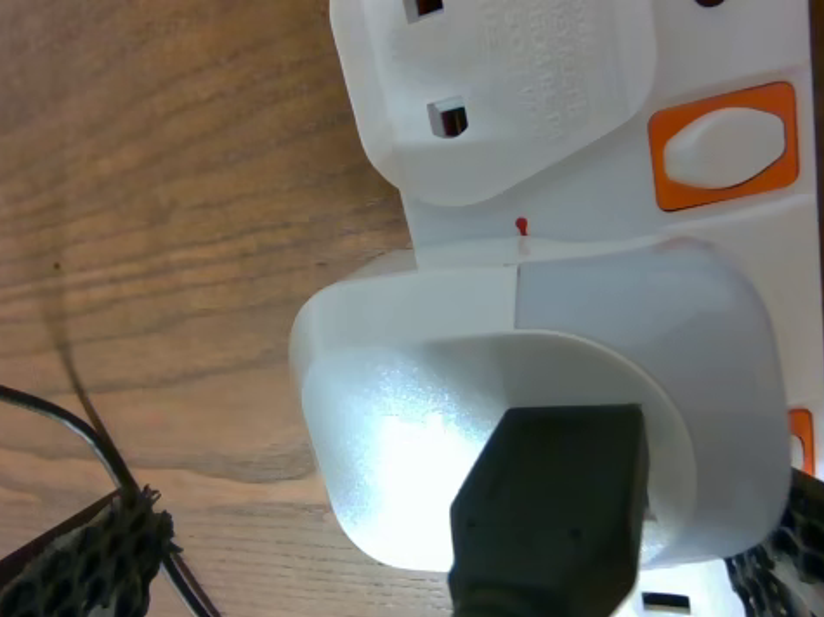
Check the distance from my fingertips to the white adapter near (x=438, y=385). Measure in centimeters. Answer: 3.3
